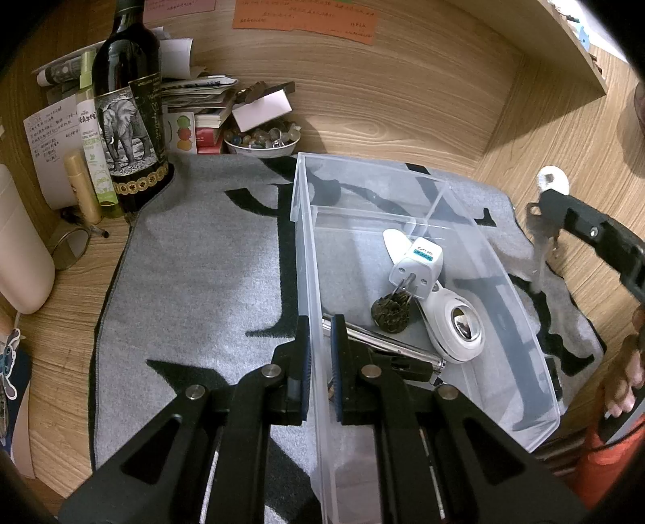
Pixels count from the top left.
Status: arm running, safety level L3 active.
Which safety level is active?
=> Safety level L3 is active.
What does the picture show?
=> A gripper reaches over a clear plastic bin holding a white plug, a dark knobbly ball and other small items, on a grey and black cloth on a wooden desk.
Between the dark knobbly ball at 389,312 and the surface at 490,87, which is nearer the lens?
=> Depth-wise, of the surface at 490,87 and the dark knobbly ball at 389,312, the nearer is the dark knobbly ball at 389,312.
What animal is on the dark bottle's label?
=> An elephant
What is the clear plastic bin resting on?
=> A grey and black cloth
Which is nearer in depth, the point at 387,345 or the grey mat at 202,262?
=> Of the point at 387,345 and the grey mat at 202,262, the lower depth value goes to the point at 387,345.
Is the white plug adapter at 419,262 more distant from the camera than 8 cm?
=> yep
